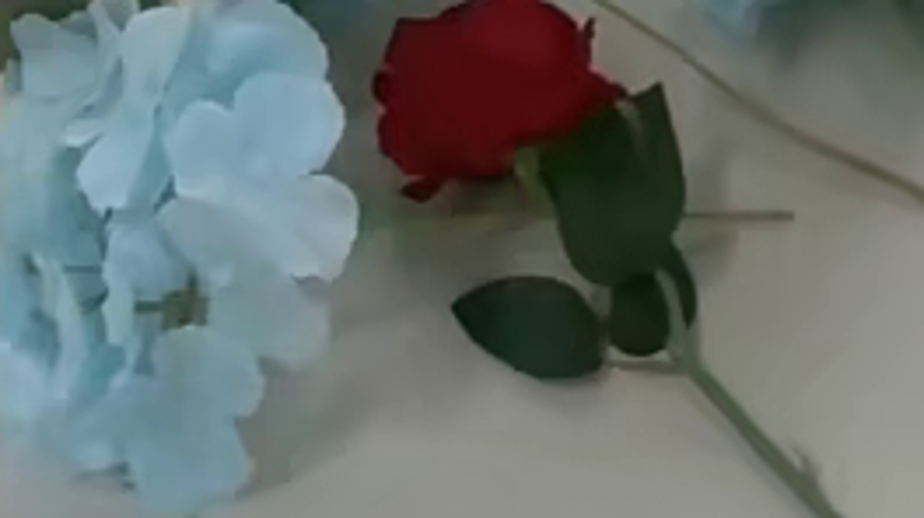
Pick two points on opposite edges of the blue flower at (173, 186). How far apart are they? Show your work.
Real span ≈ 14.9 cm
Opposite edges: (130, 490), (199, 11)
Apparent span = √((199 - 130)² + (490 - 11)²) = 484 px
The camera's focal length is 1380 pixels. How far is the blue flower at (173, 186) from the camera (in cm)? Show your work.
Depth = focal length · real span / apparent span = 1380 · 14.9 / 484 = 42.5 cm
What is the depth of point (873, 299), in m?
0.487
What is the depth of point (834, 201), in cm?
51.3
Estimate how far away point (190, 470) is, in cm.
42.3
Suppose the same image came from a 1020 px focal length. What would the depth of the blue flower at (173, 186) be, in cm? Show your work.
Depth = focal length · real span / apparent span = 1020 · 14.9 / 484 = 31.4 cm
